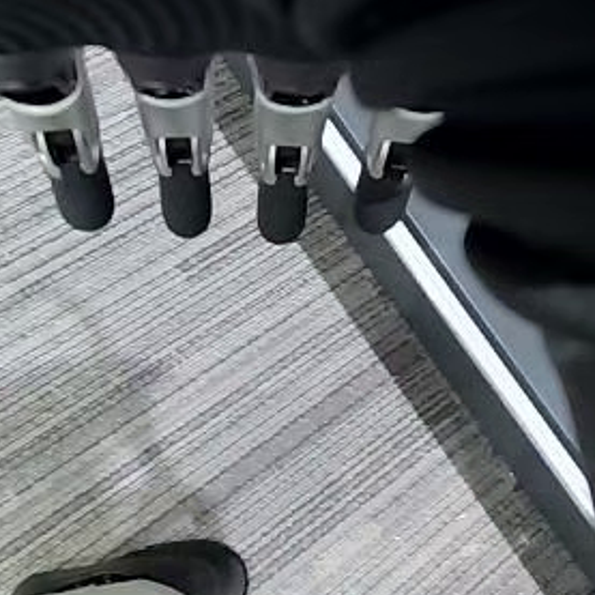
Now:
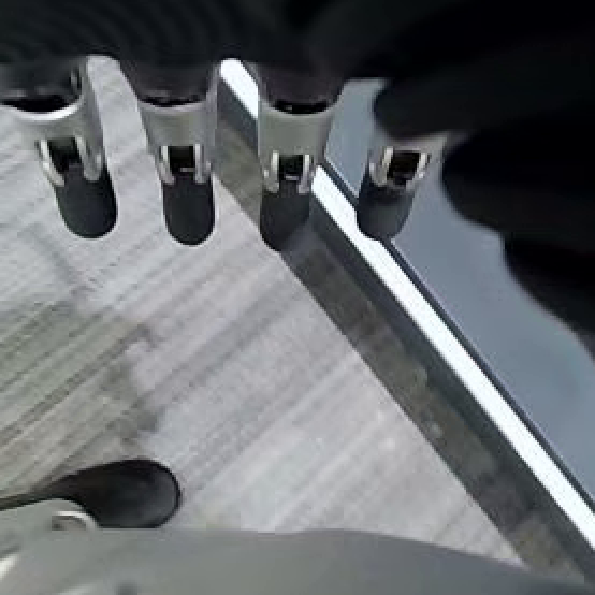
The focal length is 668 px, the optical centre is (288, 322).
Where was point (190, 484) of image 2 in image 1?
[259, 572]
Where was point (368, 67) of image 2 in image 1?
on the gripper
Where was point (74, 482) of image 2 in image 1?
[141, 558]
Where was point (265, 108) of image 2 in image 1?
on the gripper
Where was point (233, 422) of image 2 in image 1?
[308, 510]
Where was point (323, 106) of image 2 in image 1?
on the gripper
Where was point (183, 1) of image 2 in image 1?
on the gripper
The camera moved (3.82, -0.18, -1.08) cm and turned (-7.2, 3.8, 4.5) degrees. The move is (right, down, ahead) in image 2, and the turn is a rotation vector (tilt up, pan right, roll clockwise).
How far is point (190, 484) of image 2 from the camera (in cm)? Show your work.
Match in image 1: (259, 572)
Lens distortion: small
With the camera's turn undone = (259, 572) rotated by (7.2, -3.8, -4.5) degrees = (232, 484)
Shift in x = 232 - 190 = 42 px
Pixels from centre = 232 - 288 = -56 px
Depth = (focal length × move right - pixels from centre × move ahead) / shift = (668 × 3.82 - (-56) × (-1.08)) / 42 = (2551.76 - 60.48) / 42 = 2491.28 / 42 = 59.3 cm
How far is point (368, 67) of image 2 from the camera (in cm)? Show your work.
Match in image 1: it moves with the camera, so can't triangulate
Depth by eye ≈ 7.1 cm
